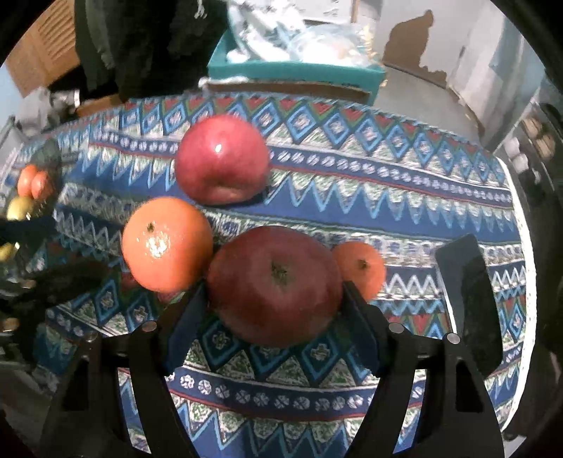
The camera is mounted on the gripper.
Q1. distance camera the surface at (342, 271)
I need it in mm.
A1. 125 mm

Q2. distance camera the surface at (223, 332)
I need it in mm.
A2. 143 mm

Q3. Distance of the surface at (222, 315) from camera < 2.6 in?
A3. No

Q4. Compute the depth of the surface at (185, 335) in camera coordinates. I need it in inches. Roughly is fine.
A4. 3 in

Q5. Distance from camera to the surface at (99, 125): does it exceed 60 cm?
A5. No

